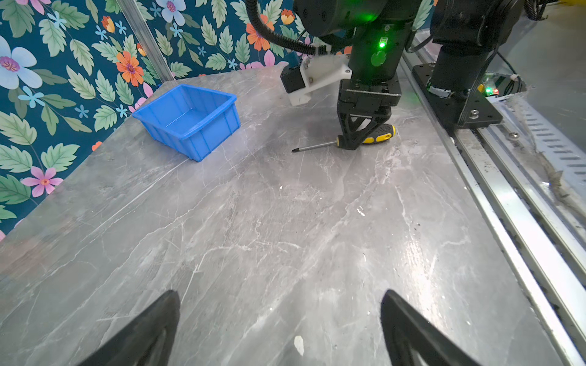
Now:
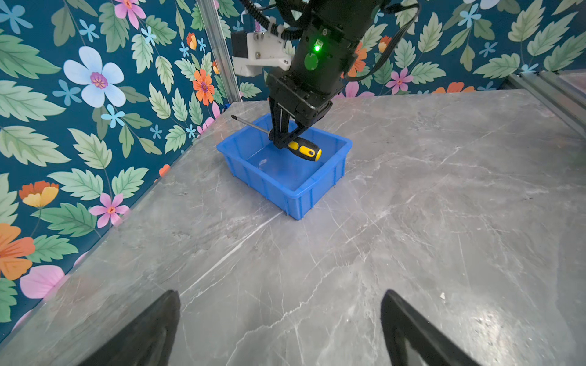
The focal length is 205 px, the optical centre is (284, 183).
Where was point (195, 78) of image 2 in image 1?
[119, 60]
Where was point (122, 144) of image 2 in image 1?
[46, 122]
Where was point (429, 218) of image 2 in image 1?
[290, 145]
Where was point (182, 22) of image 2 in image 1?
[94, 6]
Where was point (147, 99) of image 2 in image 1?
[67, 81]
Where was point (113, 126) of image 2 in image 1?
[32, 106]
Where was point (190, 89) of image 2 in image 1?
[115, 70]
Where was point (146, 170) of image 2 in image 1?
[76, 146]
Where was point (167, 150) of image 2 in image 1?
[97, 128]
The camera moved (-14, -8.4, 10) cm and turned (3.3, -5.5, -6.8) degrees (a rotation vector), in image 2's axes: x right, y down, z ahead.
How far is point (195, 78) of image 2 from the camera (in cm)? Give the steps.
Same point in image 1: (119, 60)
Lens distortion: small, but non-square pixels can throw off triangulation
Depth by eye ≈ 55.3 cm
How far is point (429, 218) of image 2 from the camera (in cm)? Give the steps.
Same point in image 1: (290, 145)
Lens distortion: small
Corrected for the turn = (290, 145) rotated by (-3.3, 5.5, 6.8) degrees = (313, 159)
Shift in x = 313 - 429 = -116 px
Pixels from centre = 313 - 284 = 29 px
Depth = (focal length × move right - pixels from centre × move ahead) / shift = (205 × (-14) - 29 × 10) / (-116) = (-2870 - 290) / (-116) = -3160 / (-116) = 27.2 cm
